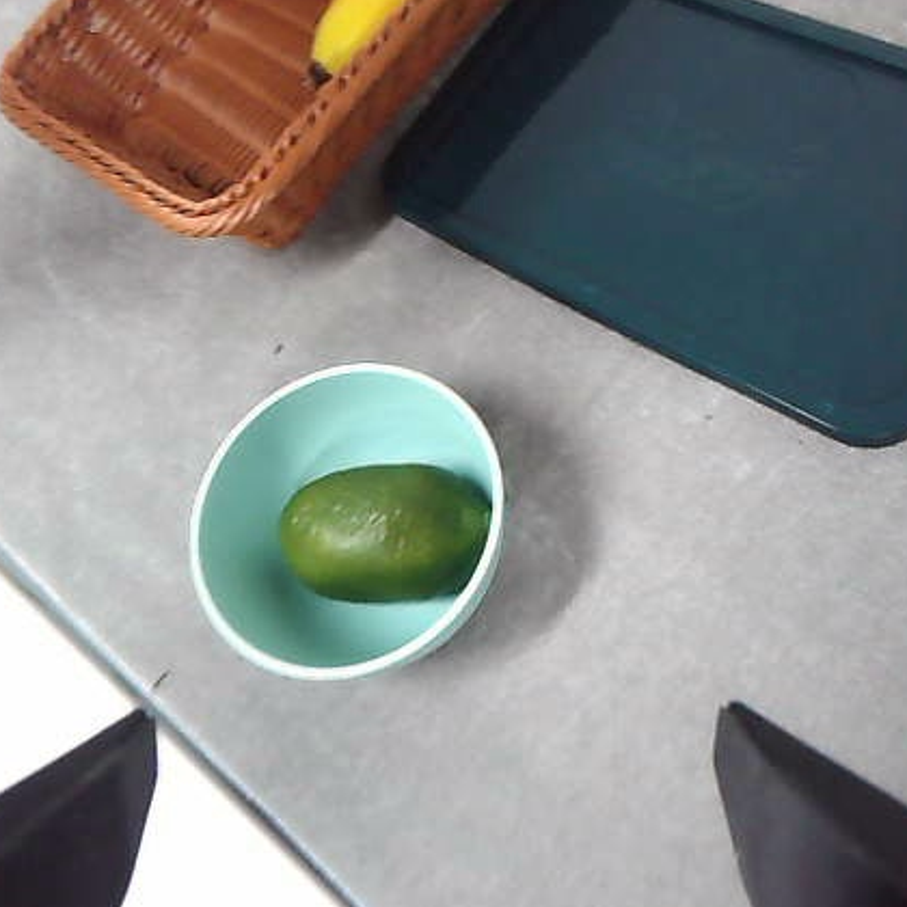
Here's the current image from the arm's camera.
Tell me whether the avocado is left or right of the end effector.
=> left
Tell me whether the bowl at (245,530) is left or right of the end effector.
=> left
Depth of the bowl from the viewer (metres)? Digits only.
=> 0.379
Where along the depth axis is the avocado, counting from the camera (metres)? Digits only.
=> 0.346
